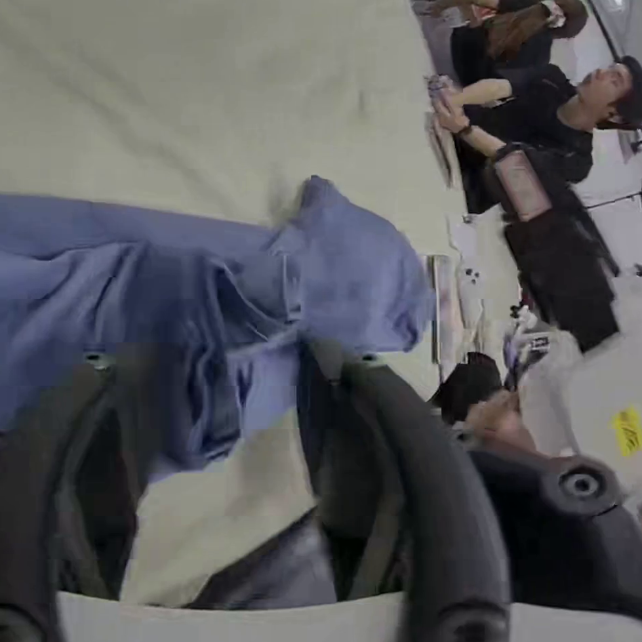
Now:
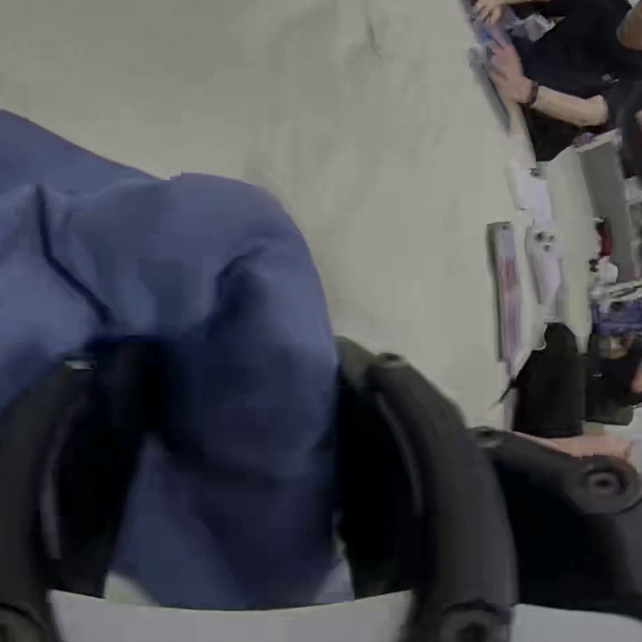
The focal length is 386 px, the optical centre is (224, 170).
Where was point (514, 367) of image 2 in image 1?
[444, 372]
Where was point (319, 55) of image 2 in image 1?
[334, 119]
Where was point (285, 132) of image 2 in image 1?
[316, 172]
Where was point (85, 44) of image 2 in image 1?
[216, 96]
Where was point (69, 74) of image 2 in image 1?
[209, 116]
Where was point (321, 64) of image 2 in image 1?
[335, 125]
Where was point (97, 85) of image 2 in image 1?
[224, 127]
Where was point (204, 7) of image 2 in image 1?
[275, 77]
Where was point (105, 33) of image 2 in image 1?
[225, 89]
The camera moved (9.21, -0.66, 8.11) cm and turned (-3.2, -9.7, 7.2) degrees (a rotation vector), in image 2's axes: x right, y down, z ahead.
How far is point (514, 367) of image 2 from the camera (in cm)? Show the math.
Match in image 1: (444, 372)
Lens distortion: too large to triangulate
Depth: about 33.7 cm
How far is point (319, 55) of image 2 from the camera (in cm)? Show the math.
Match in image 1: (334, 119)
Lens distortion: small
Without the rotation = (334, 119) rotated by (3.2, 9.7, -7.2) degrees = (401, 74)
Disparity in x = 401 - 319 = 82 px
Pixels from centre = 401 - 224 = 177 px
Depth = (focal length * move right - pixels from centre * move ahead) / disparity = (386 * 9.21 - 177 * 8.11) / 82 = (3555.06 - 1435.47) / 82 = 2119.59 / 82 = 25.8 cm
